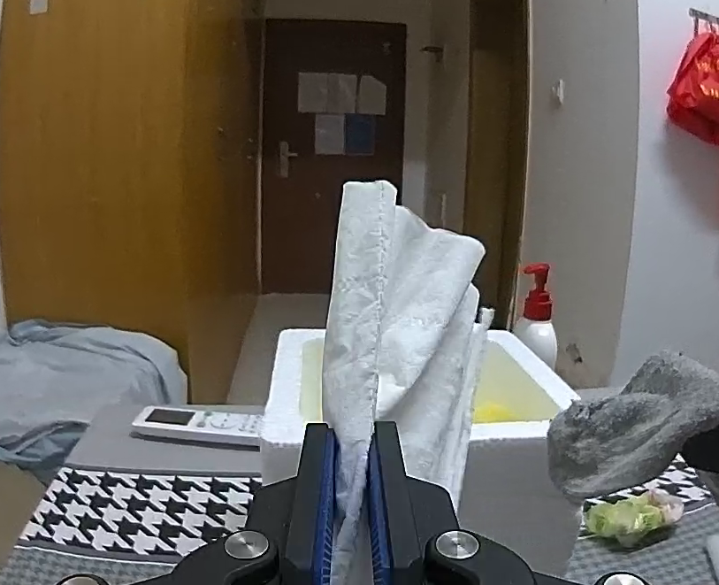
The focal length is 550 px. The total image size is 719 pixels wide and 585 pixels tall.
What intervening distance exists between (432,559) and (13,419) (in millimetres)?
1225

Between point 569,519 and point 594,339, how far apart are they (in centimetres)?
154.2

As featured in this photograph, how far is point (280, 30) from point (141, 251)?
287.2 centimetres

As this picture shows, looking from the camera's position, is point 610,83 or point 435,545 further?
point 610,83

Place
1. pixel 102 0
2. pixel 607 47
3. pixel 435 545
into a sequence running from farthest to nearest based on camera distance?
pixel 607 47, pixel 102 0, pixel 435 545

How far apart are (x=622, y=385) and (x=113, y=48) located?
1798mm

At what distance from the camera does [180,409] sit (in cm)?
58.6

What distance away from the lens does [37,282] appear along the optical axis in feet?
4.61

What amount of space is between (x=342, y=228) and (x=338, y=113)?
12.872ft

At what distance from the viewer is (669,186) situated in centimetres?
141.9

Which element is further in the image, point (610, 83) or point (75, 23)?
point (610, 83)

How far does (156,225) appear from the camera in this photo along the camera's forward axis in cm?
140.8

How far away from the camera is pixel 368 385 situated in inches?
4.74

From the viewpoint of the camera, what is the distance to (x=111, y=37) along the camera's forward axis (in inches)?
49.73

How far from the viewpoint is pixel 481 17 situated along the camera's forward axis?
8.756ft

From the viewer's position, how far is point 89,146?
1331 mm

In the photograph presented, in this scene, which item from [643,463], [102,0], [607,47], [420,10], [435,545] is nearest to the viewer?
[435,545]

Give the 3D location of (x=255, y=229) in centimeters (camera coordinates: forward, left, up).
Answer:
(366.9, 71.3, 43.0)

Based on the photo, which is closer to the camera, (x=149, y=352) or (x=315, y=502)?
(x=315, y=502)

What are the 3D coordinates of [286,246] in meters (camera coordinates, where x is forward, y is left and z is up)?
(4.035, 0.540, 0.343)

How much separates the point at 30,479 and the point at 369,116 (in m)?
3.44

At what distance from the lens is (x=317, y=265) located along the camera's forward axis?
13.434 feet

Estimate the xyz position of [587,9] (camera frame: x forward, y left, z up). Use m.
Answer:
(1.575, -0.789, 0.973)
